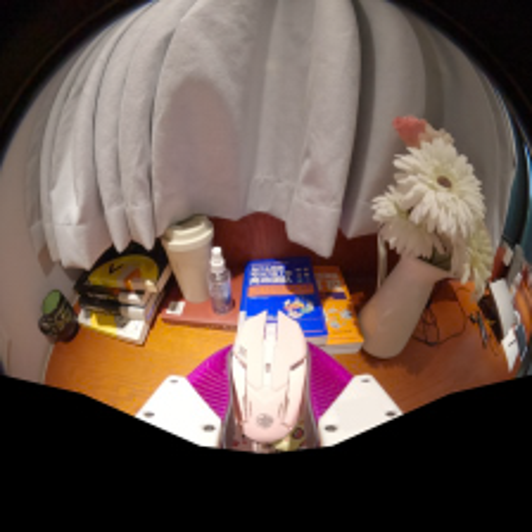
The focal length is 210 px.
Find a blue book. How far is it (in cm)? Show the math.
Location: (286, 293)
Opposite edges: (241, 299), (319, 299)
Size in the image = 319 − 241 = 78 px
True size ≈ 14.6 cm
Depth = focal length × true size / size in the image = 210 × 14.6 / 78 = 39.3 cm
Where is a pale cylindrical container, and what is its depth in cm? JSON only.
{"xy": [188, 257], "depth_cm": 31.6}
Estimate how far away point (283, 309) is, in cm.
35.6
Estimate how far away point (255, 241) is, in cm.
44.6
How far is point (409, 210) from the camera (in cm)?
18.8
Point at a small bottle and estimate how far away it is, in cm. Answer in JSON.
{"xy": [219, 279], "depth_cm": 32.7}
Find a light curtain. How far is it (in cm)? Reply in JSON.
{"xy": [238, 119], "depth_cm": 23.0}
